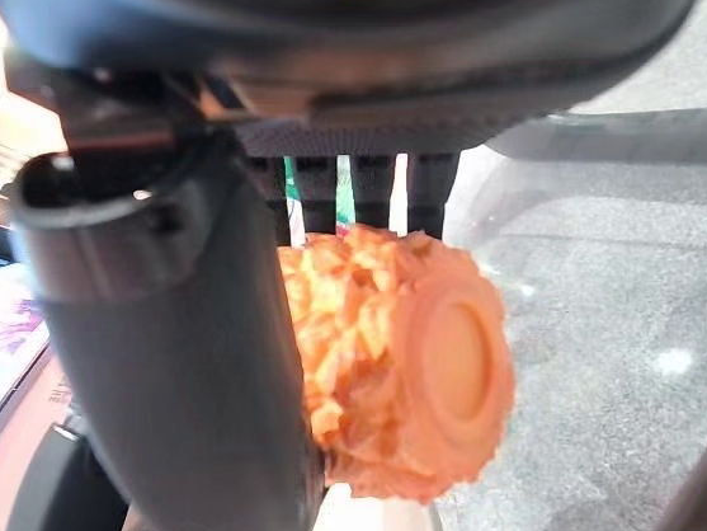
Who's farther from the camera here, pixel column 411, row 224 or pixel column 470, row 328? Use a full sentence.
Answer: In terms of distance to the camera, between pixel column 411, row 224 and pixel column 470, row 328 the larger belongs to pixel column 411, row 224.
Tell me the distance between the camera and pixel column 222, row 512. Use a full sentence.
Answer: The distance between the lens and pixel column 222, row 512 is 6.5 cm.
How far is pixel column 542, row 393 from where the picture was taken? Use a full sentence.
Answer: The camera sees pixel column 542, row 393 at a depth of 53.3 cm.
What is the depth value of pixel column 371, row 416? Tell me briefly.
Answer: The scene depth at pixel column 371, row 416 is 8.5 cm.
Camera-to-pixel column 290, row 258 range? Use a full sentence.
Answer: The range from the camera to pixel column 290, row 258 is 10.9 cm.
